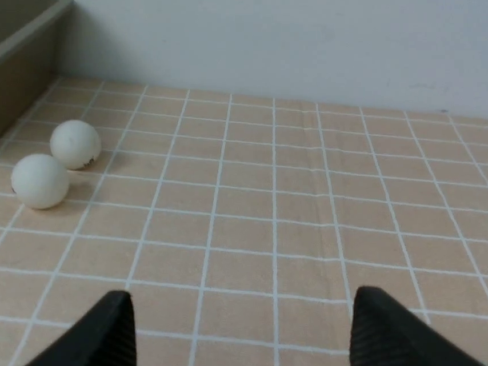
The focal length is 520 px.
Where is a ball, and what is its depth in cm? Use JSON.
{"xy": [40, 177], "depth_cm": 36.9}
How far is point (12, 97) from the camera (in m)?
0.46
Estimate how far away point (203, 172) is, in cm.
44.6
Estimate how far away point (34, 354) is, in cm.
28.7
